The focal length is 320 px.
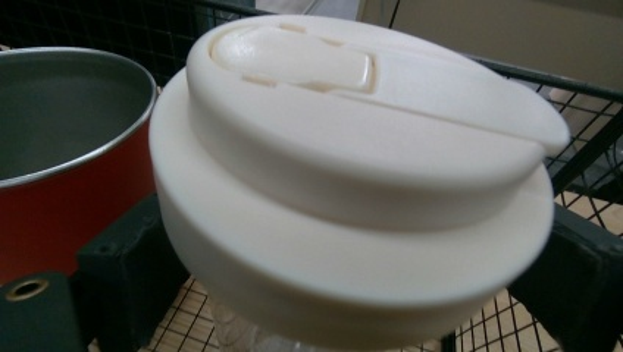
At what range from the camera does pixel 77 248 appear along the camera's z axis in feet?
0.362

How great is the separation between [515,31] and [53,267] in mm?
1534

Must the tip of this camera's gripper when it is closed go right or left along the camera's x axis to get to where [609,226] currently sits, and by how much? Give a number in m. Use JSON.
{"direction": "right", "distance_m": 0.271}

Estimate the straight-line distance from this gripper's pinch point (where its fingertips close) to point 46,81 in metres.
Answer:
0.140

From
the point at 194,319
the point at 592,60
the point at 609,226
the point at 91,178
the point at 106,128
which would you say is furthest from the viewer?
the point at 592,60

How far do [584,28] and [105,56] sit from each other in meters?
1.583

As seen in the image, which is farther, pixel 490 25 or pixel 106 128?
pixel 490 25

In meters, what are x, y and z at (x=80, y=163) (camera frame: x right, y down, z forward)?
(-0.068, -0.004, 0.093)

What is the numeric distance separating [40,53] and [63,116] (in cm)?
2.9

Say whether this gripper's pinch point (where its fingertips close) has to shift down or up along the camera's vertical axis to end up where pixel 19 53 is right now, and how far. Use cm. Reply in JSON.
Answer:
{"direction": "up", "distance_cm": 5.7}

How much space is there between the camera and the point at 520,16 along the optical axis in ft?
3.891

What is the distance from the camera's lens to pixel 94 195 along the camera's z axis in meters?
0.103

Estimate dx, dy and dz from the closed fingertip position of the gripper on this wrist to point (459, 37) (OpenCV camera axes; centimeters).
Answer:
(58.8, -56.5, 116.7)

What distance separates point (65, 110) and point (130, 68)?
4.3 centimetres

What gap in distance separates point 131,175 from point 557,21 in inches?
60.97

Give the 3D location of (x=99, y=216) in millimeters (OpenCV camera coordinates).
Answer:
(-72, 14, 108)

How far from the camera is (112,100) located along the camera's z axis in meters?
0.151

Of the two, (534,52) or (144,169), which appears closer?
(144,169)

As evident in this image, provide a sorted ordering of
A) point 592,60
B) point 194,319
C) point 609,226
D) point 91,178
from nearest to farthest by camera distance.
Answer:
point 91,178 → point 194,319 → point 609,226 → point 592,60

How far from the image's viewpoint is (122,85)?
14.5 cm

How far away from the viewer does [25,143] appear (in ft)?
0.479

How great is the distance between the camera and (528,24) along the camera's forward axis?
119.8 cm

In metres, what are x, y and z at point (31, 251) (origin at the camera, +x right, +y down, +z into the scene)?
(-0.091, 0.025, 0.103)

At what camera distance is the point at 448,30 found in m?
1.267

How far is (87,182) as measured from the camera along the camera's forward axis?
0.099 metres

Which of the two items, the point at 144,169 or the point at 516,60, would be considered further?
the point at 516,60

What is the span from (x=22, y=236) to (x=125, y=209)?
0.029 m
